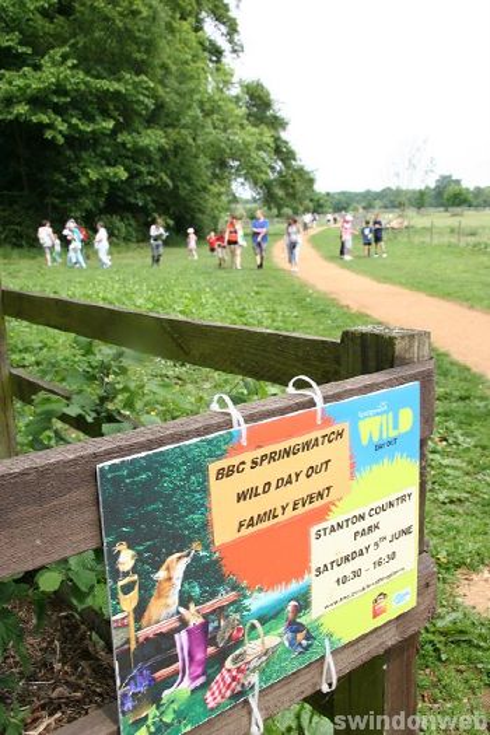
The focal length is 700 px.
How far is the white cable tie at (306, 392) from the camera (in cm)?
164.6
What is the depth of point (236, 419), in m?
1.493
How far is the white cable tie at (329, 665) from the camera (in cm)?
180.3
